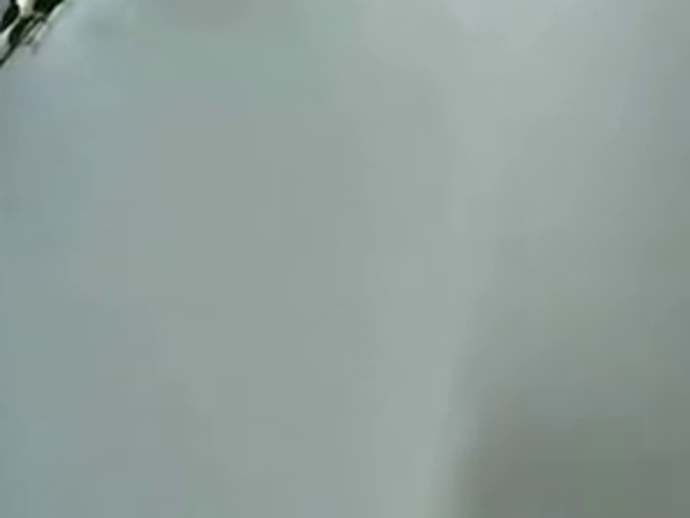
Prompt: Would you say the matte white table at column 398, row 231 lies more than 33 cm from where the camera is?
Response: no

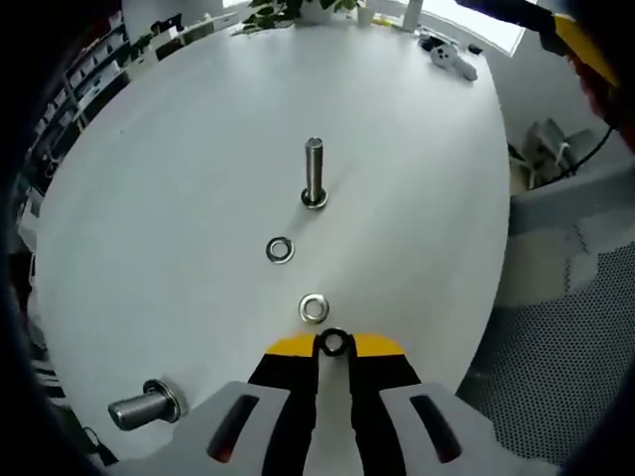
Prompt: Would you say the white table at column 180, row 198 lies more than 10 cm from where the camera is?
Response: yes

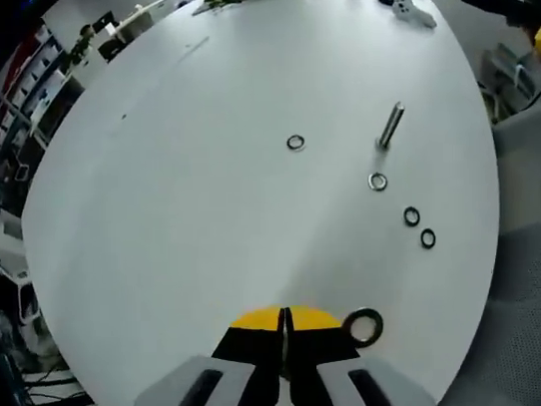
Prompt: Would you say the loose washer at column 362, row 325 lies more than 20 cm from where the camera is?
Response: no

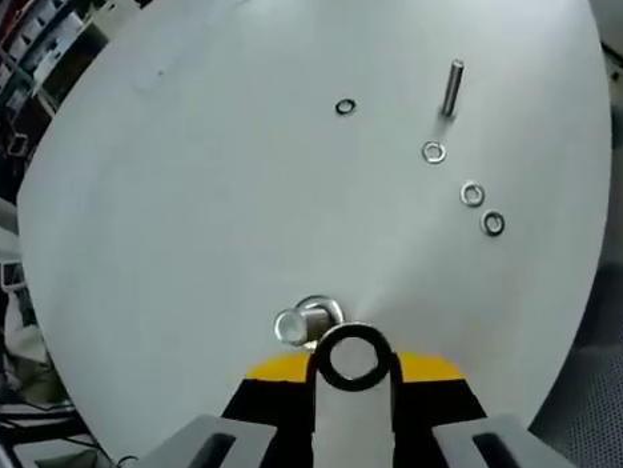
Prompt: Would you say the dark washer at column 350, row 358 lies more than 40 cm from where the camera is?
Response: no

